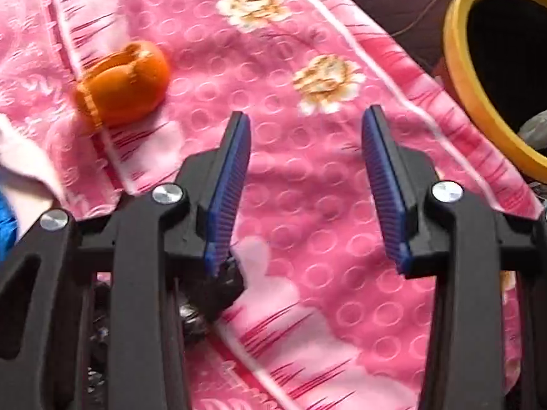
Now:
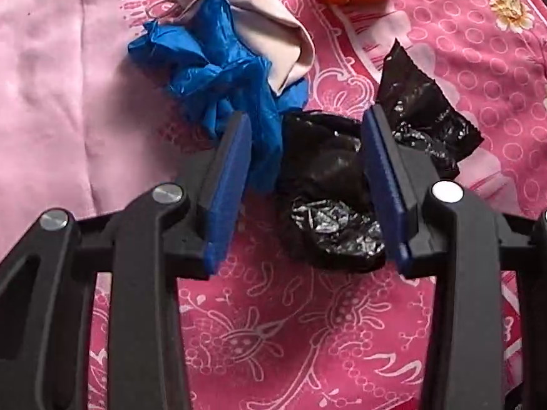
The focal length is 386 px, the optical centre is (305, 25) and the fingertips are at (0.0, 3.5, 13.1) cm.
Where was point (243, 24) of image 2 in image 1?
[2, 182]
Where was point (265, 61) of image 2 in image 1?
[6, 229]
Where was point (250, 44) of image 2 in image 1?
[9, 203]
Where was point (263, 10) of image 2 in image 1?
[10, 168]
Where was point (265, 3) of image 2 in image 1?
[13, 158]
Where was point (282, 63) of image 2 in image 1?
[28, 222]
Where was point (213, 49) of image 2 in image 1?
out of view
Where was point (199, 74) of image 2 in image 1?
out of view
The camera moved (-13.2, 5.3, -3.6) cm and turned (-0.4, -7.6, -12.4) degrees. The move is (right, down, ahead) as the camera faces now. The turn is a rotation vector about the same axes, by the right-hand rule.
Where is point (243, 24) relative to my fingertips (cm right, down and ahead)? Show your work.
In image 1: (2, 182)
Lens distortion: too large to triangulate
Depth ≈ 21.4 cm
Right of the camera = (x - centre x) · depth / focal length = (243 - 305) · 21.4 / 386 = -3.4 cm
Down from the camera = (y - centre y) · depth / focal length = (24 - 25) · 21.4 / 386 = -0.1 cm
Offset = (right, down, depth) - fingertips = (-3.4, -0.1, 21.4) - (0.0, 3.5, 13.1) = (-3.4, -3.6, 8.3) cm
Between the fingers? no
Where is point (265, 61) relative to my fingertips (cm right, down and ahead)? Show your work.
In image 1: (6, 229)
Lens distortion: too large to triangulate
Depth ≈ 18.3 cm
Right of the camera = (x - centre x) · depth / focal length = (265 - 305) · 18.3 / 386 = -1.9 cm
Down from the camera = (y - centre y) · depth / focal length = (61 - 25) · 18.3 / 386 = 1.7 cm
Offset = (right, down, depth) - fingertips = (-1.9, 1.7, 18.3) - (0.0, 3.5, 13.1) = (-1.9, -1.8, 5.2) cm
Between the fingers? no
